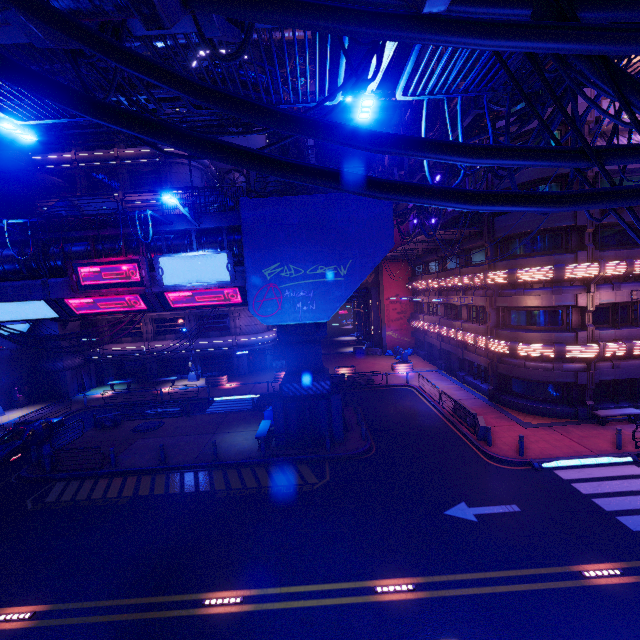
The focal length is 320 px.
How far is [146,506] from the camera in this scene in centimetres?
1427

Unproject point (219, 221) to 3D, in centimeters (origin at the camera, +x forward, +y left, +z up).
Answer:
(1546, 486, 476)

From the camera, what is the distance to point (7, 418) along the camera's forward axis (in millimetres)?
27203

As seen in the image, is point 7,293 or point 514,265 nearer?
point 7,293

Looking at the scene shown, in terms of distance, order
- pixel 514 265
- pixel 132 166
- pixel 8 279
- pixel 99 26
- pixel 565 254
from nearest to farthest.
pixel 99 26 → pixel 8 279 → pixel 565 254 → pixel 514 265 → pixel 132 166

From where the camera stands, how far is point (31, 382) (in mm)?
32000

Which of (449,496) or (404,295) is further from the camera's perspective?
(404,295)

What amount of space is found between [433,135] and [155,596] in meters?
20.1

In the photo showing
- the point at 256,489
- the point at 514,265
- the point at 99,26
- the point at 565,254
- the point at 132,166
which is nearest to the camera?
the point at 99,26

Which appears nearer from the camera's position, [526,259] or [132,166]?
[526,259]

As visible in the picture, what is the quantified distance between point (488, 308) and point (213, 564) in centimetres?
2173

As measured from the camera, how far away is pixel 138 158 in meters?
37.1

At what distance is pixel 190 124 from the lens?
88.8 ft

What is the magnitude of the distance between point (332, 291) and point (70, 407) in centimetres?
2738

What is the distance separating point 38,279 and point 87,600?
1392 centimetres

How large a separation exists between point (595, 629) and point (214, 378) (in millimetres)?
31163

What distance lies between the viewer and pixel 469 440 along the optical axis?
18.2 metres

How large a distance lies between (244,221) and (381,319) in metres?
30.2

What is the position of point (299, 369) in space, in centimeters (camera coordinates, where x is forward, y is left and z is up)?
(1920, 123, -297)

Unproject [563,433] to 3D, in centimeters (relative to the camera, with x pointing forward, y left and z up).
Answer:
(1798, -1368, -638)

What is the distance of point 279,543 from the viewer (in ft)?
38.1

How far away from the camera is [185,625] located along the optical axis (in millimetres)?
8875

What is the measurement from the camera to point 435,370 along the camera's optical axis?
33.2 m
